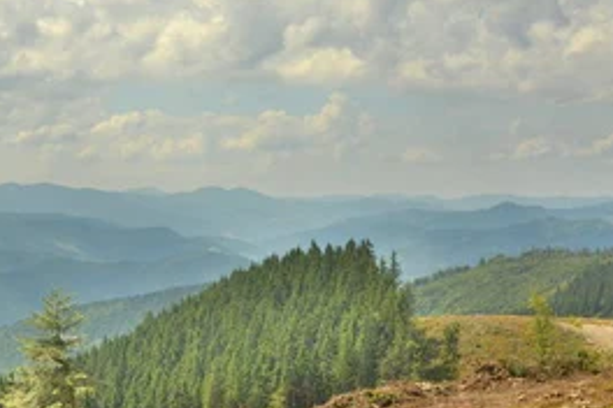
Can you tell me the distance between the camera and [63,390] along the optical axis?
27.1 m

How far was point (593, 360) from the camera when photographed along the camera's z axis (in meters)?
40.8

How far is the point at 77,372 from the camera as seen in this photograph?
1070 inches

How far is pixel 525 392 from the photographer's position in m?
34.6

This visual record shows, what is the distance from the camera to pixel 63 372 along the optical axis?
2729 centimetres

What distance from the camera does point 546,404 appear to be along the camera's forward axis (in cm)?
2867

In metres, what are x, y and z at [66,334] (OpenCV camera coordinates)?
(-9.49, 5.17, 27.75)

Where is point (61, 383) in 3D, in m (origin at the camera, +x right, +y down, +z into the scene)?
(-9.48, 6.95, 27.05)

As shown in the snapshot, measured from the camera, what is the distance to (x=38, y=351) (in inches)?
1051

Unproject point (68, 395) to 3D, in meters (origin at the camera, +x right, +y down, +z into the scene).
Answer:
(-9.20, 7.40, 27.02)

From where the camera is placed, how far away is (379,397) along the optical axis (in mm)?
40803

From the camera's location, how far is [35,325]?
25.8 meters
